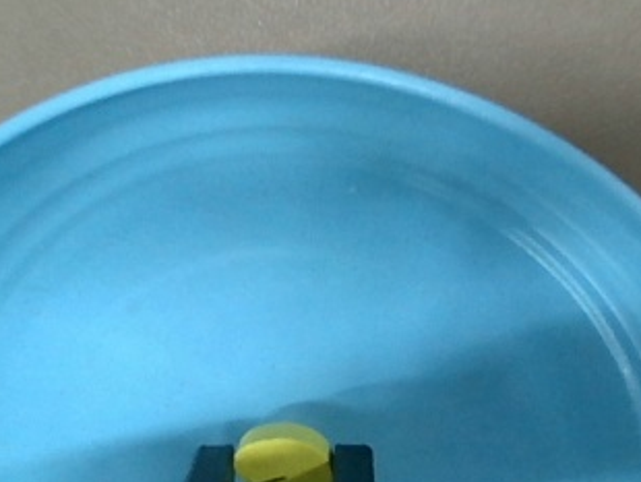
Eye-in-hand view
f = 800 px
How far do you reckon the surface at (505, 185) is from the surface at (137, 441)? 96 millimetres
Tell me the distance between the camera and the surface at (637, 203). 138 millimetres
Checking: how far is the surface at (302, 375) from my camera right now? 171 millimetres
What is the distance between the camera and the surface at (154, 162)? 158 millimetres
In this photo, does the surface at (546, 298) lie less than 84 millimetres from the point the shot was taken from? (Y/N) N
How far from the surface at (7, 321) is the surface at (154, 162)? 48 millimetres
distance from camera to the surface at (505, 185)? 152 millimetres
